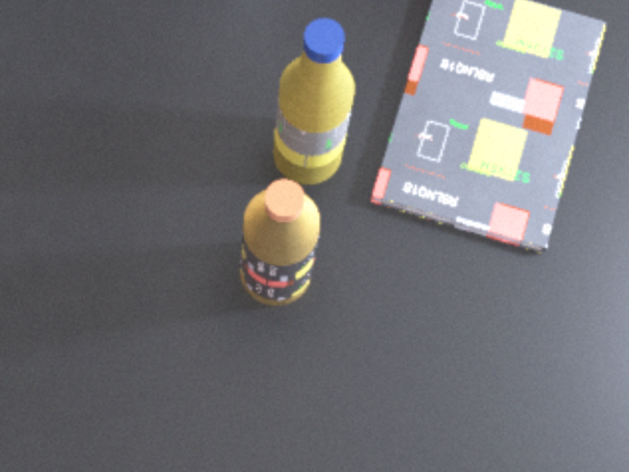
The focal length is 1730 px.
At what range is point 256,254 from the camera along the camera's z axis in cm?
136.0

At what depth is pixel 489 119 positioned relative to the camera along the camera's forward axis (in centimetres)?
151.6

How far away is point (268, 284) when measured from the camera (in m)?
1.412

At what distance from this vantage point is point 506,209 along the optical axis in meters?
1.489

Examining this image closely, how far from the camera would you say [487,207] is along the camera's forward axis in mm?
1489

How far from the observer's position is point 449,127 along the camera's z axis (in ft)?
4.959

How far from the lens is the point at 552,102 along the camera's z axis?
1.526 metres
